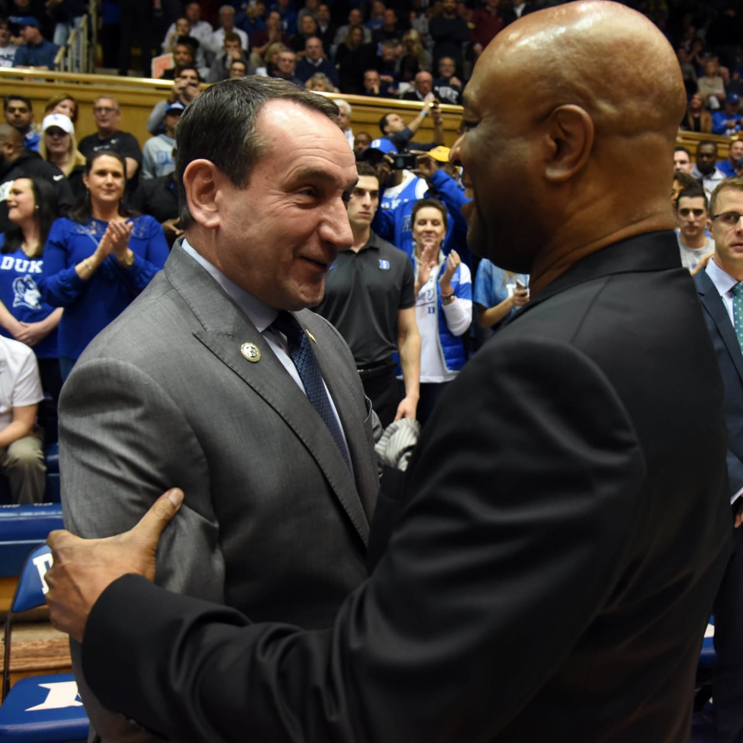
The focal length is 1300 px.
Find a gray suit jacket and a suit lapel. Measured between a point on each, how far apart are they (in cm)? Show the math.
Gray suit jacket: pixel (219, 454), depth ≈ 150.1 cm
Suit lapel: pixel (267, 378), depth ≈ 155.5 cm
Gap across the image ≈ 10.2 cm
Depth gap = 155.5 − 150.1 = 5.4 cm
Straight-line distance = √(gap across the image² + depth gap²) = √(10.2² + 5.4²) = 11.5 cm
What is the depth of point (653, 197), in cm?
134.7
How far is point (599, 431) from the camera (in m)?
1.27
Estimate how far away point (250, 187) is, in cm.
157.5
